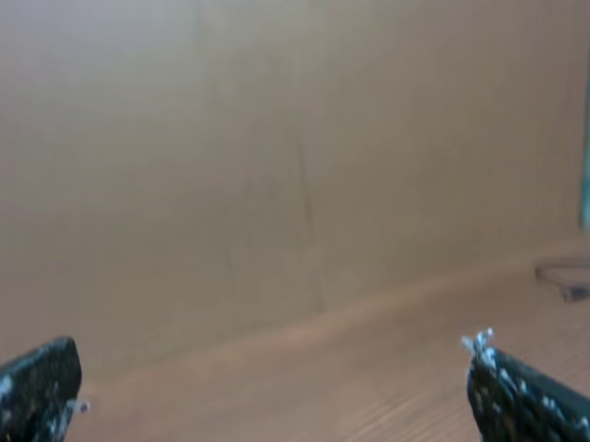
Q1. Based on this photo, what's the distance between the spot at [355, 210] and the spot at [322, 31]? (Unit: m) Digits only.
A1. 0.299

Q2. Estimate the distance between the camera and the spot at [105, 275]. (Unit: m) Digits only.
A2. 0.560

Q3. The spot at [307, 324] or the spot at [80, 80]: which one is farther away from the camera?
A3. spot at [307, 324]

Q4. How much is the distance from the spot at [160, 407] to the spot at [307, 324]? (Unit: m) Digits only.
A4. 0.260

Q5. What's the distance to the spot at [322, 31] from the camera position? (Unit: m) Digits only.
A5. 0.634

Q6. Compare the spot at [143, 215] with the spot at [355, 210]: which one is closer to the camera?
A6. spot at [143, 215]

